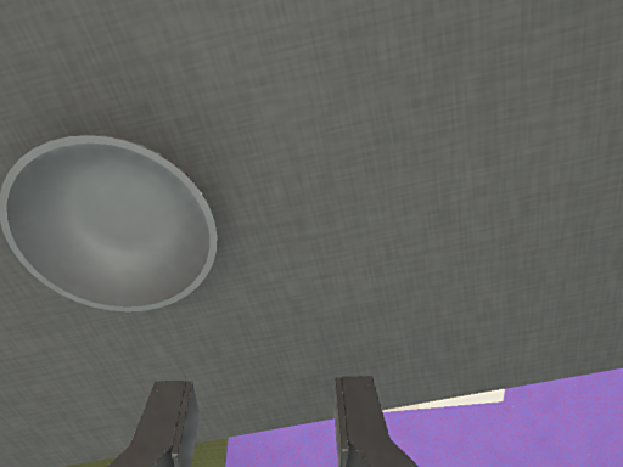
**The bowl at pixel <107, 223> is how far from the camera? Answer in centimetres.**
Roughly 22.8 cm.

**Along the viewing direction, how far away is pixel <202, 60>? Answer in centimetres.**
Somewhere near 19.4 cm.

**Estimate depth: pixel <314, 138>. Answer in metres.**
It's roughly 0.214 m from the lens.

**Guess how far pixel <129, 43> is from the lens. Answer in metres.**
Depth: 0.189 m.

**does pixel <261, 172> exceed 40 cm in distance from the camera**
no

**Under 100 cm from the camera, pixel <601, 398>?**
no

